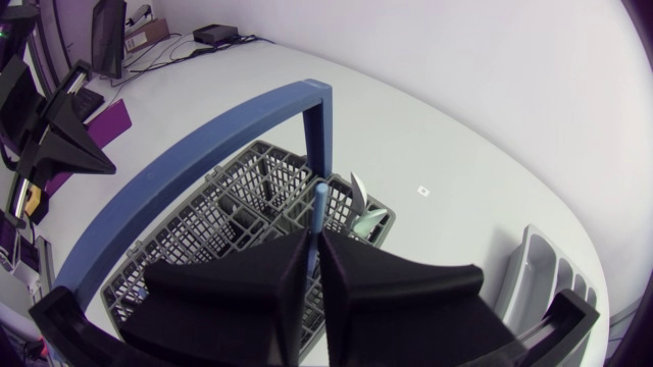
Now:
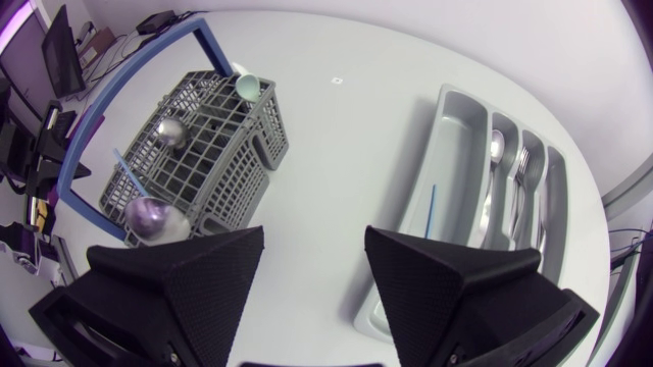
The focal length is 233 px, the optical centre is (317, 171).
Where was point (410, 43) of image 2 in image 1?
[491, 153]
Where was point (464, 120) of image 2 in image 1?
[531, 261]
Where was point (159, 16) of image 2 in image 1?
[221, 29]
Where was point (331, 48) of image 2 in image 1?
[416, 142]
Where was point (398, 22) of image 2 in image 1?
[481, 124]
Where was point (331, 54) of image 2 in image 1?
[417, 151]
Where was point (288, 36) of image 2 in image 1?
[368, 109]
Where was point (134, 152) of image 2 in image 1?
[162, 246]
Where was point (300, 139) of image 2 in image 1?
hidden
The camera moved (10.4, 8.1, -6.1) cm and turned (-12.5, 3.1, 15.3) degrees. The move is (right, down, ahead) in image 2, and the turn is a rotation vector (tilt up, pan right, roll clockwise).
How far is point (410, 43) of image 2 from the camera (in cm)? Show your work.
In image 1: (491, 153)
Lens distortion: too large to triangulate
Depth by eye ≈ 45.7 cm
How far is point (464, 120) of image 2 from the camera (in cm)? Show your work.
In image 1: (531, 261)
Lens distortion: too large to triangulate
Depth by eye ≈ 32.6 cm
